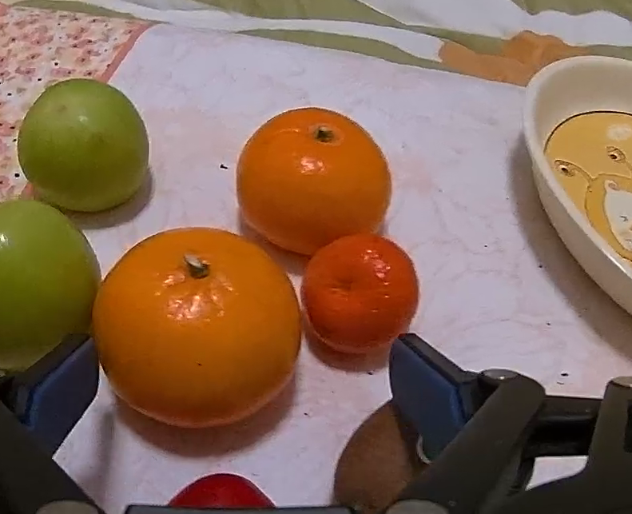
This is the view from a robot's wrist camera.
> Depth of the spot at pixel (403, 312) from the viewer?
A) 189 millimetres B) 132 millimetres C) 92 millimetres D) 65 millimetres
A) 189 millimetres
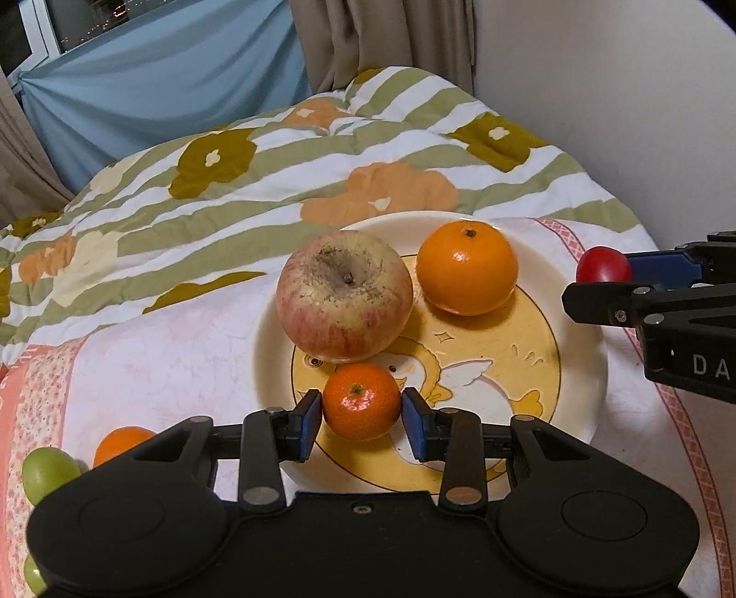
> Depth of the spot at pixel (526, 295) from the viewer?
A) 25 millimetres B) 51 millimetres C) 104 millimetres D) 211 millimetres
D) 211 millimetres
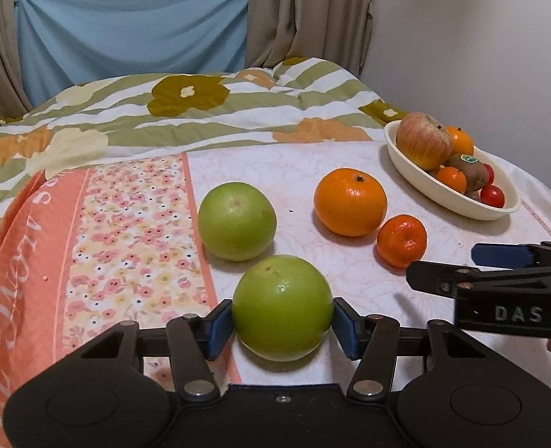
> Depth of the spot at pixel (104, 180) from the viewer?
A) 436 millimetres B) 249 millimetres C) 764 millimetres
B) 249 millimetres
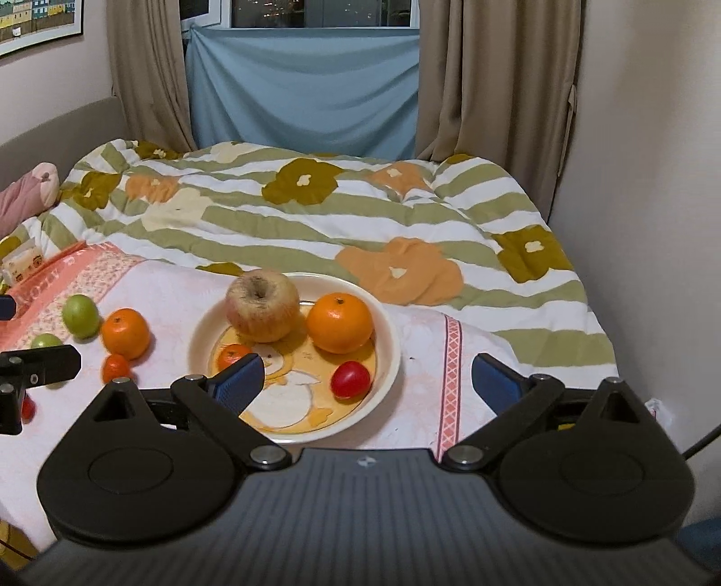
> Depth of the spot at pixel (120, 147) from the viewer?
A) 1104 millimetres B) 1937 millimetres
A) 1104 millimetres
